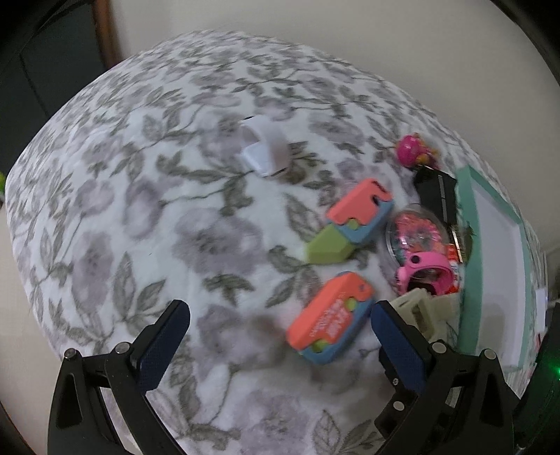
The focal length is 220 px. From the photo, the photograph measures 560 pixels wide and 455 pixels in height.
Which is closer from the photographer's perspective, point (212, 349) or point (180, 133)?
point (212, 349)

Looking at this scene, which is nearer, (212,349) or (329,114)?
(212,349)

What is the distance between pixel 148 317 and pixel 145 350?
0.09 m

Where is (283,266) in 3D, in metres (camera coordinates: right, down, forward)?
(0.003, 0.020, 0.164)

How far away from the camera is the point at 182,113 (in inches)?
8.39

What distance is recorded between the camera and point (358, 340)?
0.15 metres

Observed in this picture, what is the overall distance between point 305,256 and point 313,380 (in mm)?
99

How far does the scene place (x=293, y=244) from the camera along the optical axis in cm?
17.2

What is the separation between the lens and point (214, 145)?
0.20m

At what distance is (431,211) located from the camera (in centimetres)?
18.4

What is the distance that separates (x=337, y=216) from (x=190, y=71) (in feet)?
1.14

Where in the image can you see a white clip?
(263, 151)

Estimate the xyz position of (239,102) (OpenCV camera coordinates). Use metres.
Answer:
(-0.050, -0.175, 0.230)

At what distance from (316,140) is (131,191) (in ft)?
0.66

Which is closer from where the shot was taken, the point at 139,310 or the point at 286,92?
the point at 139,310

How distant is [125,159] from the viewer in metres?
0.18

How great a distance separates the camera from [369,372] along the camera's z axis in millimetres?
141

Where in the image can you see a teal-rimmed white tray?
(471, 227)

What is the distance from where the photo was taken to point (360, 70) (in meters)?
0.32
